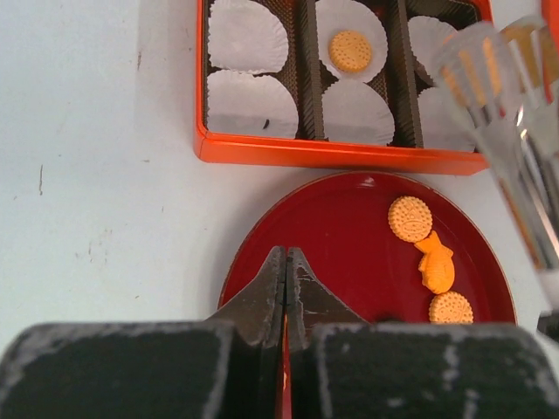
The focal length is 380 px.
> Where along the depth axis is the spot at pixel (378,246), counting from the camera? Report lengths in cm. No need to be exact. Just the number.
37
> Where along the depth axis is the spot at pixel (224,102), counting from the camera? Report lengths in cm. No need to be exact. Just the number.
36
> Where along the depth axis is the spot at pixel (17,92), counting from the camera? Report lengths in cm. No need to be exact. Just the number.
32
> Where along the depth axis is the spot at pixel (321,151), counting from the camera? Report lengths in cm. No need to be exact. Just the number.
33
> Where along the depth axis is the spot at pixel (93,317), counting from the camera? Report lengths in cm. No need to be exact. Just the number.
30
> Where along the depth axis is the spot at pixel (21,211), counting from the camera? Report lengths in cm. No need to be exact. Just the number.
30
